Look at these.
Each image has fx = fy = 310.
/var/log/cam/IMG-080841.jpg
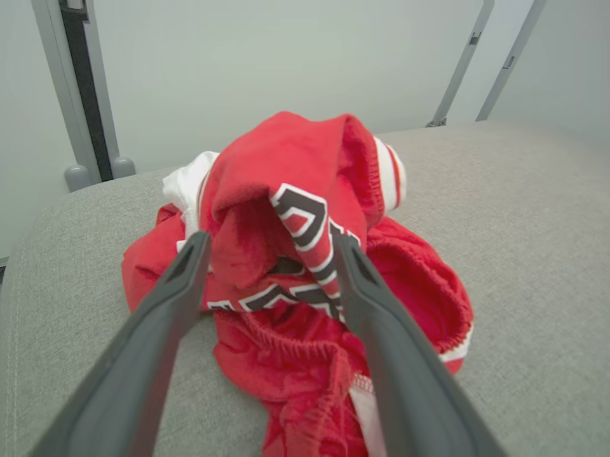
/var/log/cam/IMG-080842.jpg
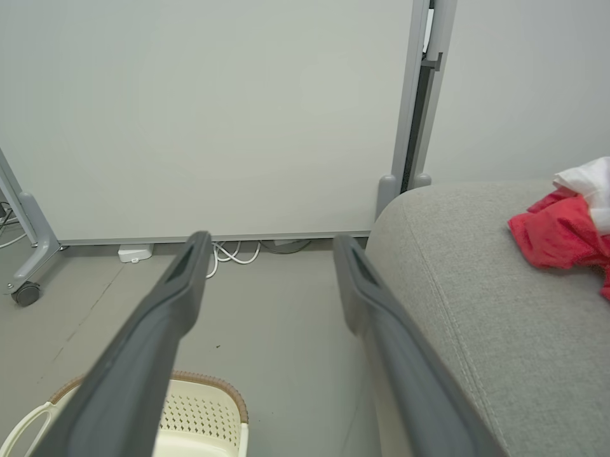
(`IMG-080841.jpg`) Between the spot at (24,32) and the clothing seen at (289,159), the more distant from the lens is the spot at (24,32).
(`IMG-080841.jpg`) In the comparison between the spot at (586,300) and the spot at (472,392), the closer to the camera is the spot at (472,392).
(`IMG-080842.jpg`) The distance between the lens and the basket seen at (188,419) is 47.1 centimeters.
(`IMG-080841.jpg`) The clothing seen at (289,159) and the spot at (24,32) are 49.9 centimeters apart.
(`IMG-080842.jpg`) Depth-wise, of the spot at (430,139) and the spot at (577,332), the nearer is the spot at (577,332).
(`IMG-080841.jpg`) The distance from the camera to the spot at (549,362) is 22.3 centimeters.
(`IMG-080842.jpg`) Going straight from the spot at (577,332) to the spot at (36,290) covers 104.6 centimeters.
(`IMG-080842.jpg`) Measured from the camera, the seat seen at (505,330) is 26.3 centimeters away.
